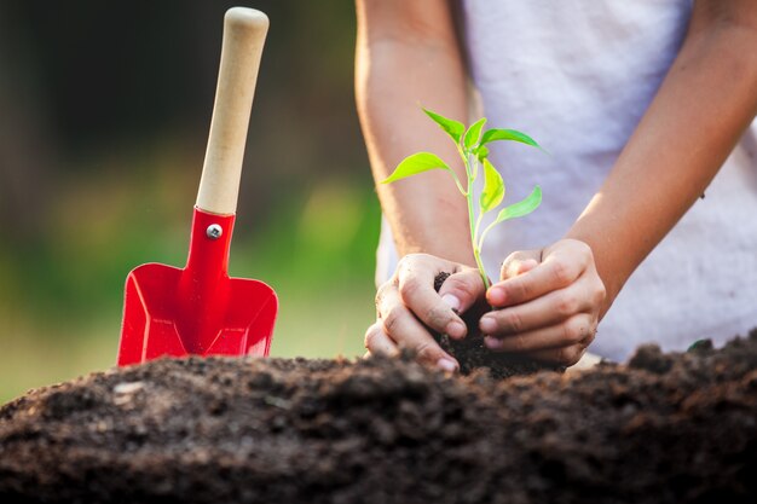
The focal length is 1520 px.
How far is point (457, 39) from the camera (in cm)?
96.2
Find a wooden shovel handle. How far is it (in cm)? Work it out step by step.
Location: (231, 109)
Opposite edges: (214, 213), (248, 10)
Size in the image = sqrt((248 - 214)^2 + (213 - 10)^2) = 206 px
True size: about 10.6 cm
Distance from the camera = focal length * true size / size in the image = 1520 * 10.6 / 206 = 78.2 cm
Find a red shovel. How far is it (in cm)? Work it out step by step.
Location: (206, 278)
Opposite edges: (184, 353), (254, 10)
Size in the image = sqrt((254 - 184)^2 + (353 - 10)^2) = 350 px
True size: about 19.5 cm
Distance from the camera = focal length * true size / size in the image = 1520 * 19.5 / 350 = 84.7 cm
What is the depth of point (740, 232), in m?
0.929
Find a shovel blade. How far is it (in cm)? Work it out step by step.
Location: (194, 318)
Opposite edges: (123, 316), (275, 318)
Size in the image = sqrt((275 - 123)^2 + (318 - 316)^2) = 152 px
True size: about 8.5 cm
Distance from the camera = focal length * true size / size in the image = 1520 * 8.5 / 152 = 85.0 cm
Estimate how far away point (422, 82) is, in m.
0.904
